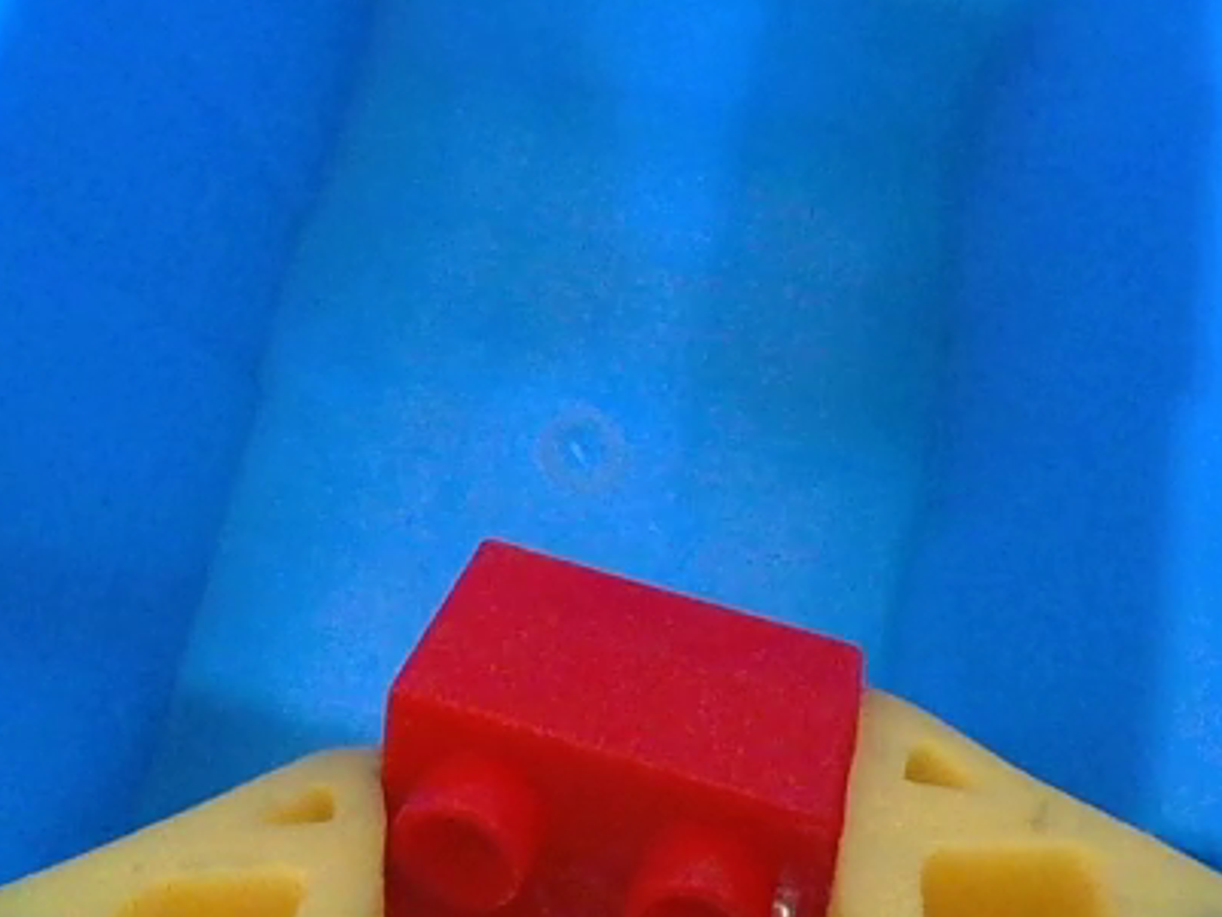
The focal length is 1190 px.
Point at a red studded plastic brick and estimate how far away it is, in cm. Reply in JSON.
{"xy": [620, 757], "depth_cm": 7.5}
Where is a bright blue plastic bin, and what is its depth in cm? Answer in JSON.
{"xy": [857, 126], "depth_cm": 24.1}
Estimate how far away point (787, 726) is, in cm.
7.9
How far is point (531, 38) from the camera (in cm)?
24.9
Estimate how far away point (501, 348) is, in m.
0.232
